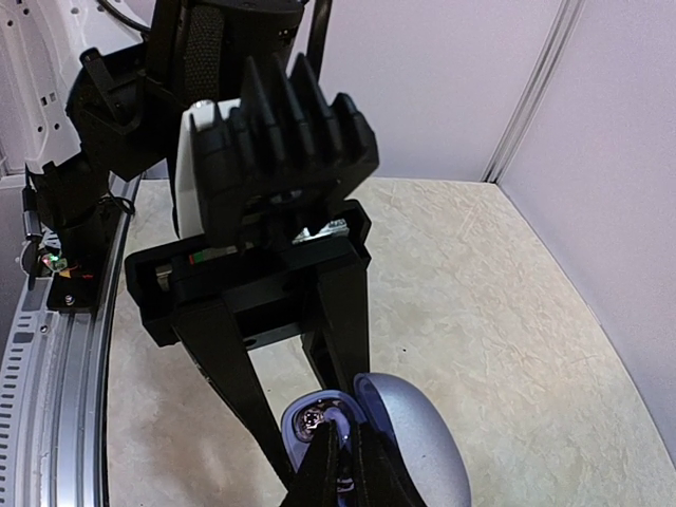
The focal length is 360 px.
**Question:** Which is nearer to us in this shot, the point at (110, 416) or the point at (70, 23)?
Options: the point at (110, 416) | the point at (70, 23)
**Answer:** the point at (70, 23)

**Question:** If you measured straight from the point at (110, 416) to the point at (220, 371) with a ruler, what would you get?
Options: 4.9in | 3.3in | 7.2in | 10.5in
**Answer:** 10.5in

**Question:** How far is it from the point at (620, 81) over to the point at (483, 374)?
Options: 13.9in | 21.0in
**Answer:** 21.0in

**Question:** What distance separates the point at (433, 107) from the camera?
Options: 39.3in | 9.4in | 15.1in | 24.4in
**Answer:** 24.4in

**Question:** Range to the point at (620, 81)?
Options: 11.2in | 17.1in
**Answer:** 17.1in

